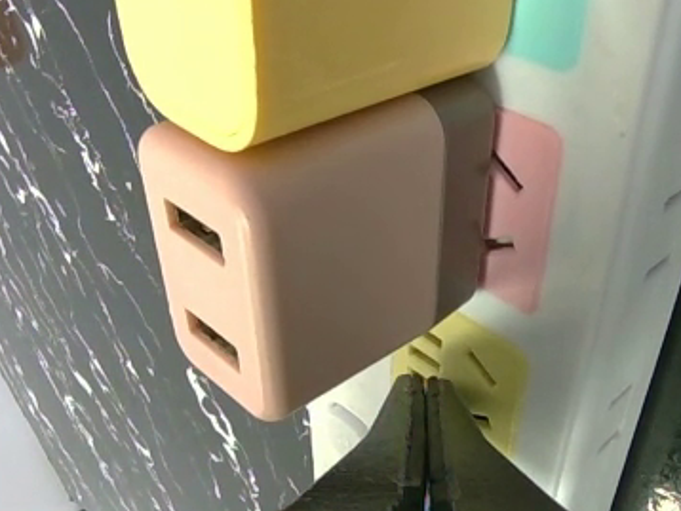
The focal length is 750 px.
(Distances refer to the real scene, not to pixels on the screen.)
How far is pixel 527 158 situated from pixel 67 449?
0.693m

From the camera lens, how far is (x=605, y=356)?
0.384ft

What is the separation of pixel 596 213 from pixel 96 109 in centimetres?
25.2

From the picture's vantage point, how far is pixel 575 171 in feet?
0.337

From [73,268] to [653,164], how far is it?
0.387m

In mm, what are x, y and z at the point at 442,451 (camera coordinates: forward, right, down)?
(100, 14, 27)

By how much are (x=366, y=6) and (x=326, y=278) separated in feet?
0.112

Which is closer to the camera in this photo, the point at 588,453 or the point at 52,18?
the point at 588,453

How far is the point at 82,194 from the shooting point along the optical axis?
367 millimetres

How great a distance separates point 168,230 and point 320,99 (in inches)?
1.20

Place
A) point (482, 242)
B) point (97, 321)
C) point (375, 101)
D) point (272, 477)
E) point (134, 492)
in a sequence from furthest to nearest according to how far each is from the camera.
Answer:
point (134, 492) > point (97, 321) > point (272, 477) > point (482, 242) > point (375, 101)

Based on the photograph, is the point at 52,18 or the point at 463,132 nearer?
the point at 463,132

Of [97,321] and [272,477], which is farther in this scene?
[97,321]

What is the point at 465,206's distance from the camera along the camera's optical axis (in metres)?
0.113

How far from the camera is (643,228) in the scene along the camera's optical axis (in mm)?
104

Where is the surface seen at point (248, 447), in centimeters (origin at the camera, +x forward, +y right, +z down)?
(34.3, -4.1, 8.8)

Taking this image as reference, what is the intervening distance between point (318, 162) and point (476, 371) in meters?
0.063

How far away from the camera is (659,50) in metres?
0.087

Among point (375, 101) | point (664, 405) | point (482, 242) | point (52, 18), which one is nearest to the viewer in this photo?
point (375, 101)

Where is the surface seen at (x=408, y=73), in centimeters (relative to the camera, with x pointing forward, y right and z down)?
(9.3, 0.8, -2.2)

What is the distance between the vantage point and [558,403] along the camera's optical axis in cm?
12.5

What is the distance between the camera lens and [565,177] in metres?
0.104

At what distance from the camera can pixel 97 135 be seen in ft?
1.054
